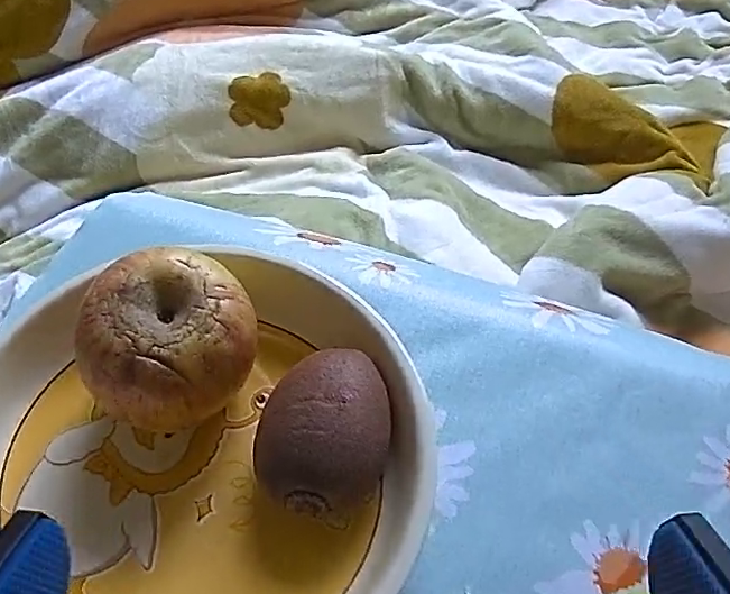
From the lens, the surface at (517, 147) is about 26 inches away.
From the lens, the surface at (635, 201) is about 20 inches away.
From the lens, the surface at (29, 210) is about 25 inches away.
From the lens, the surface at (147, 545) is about 10 inches away.
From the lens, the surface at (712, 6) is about 33 inches away.
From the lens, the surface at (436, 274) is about 14 inches away.
